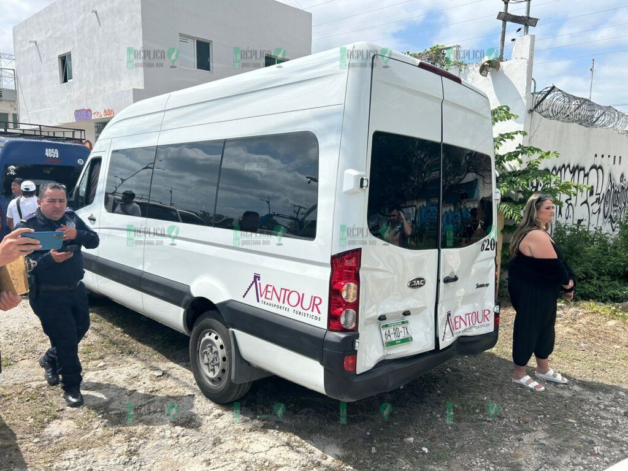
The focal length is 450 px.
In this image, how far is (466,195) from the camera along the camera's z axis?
3662 mm

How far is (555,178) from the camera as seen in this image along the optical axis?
6.60 metres

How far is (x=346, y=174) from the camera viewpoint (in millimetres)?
2738

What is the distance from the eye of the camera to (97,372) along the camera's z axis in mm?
4328

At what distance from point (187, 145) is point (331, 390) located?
97.8 inches

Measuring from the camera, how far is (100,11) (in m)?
15.1

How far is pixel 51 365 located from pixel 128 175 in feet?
6.61

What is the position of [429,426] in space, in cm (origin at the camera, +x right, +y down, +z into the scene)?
(90, 149, 353)

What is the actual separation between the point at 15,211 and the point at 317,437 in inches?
255

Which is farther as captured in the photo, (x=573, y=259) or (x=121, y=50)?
(x=121, y=50)

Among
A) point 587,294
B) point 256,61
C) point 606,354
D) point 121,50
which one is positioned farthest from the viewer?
point 256,61

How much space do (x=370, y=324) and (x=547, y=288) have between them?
209cm

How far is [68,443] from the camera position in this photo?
10.6ft

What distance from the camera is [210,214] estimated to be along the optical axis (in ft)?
12.2

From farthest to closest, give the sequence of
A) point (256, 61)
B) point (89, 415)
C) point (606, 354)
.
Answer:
point (256, 61), point (606, 354), point (89, 415)

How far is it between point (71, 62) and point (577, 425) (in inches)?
754

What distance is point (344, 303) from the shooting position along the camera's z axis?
2771 mm

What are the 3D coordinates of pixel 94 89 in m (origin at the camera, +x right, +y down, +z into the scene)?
(-7.65, -5.08, 15.75)

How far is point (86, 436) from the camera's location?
330cm

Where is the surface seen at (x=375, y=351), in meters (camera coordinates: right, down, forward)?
(0.40, 0.76, 2.95)

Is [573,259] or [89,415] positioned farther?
[573,259]

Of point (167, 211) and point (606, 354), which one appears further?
point (606, 354)

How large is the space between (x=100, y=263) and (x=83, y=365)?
48.0 inches
